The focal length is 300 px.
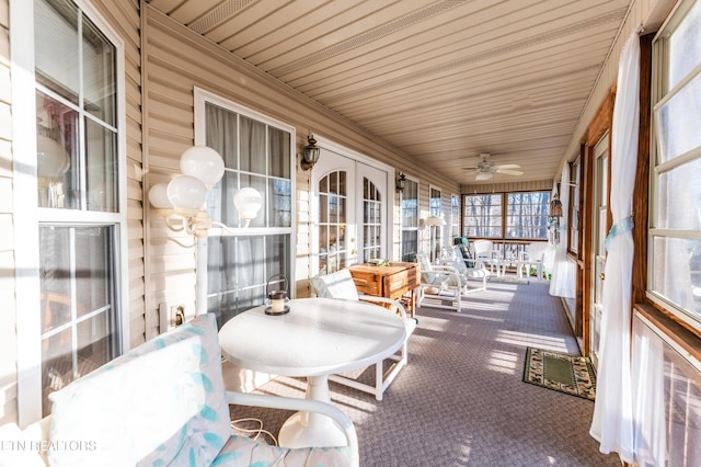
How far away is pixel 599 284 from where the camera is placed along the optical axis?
2631 mm

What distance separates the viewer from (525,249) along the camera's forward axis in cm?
831

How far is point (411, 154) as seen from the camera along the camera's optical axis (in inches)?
206

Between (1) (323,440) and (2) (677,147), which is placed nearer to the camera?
(2) (677,147)

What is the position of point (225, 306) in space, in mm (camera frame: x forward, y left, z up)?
(2250, 932, -541)

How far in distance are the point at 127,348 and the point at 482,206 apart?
29.1ft

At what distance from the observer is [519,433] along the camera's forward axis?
1854mm

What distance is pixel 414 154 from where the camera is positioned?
523 centimetres

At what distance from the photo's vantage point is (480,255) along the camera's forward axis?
832 centimetres

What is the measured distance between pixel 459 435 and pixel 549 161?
570 cm

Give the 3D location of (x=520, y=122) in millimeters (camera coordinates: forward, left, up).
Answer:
(3627, -2041, 1332)

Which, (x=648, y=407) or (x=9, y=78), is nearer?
(x=9, y=78)

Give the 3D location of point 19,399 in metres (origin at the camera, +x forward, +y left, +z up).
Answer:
(0.92, 1.00, -0.50)

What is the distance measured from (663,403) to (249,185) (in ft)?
8.81

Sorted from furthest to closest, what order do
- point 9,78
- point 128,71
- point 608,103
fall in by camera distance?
point 608,103
point 128,71
point 9,78

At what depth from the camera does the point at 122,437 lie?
2.73 feet

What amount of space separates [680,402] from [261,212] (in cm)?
259

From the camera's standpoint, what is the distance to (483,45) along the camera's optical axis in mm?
2072

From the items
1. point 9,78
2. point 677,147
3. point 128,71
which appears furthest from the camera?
point 128,71

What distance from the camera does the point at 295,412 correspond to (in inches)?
81.4

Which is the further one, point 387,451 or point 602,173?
point 602,173

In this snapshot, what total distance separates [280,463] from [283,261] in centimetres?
181

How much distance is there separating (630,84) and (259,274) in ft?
8.69
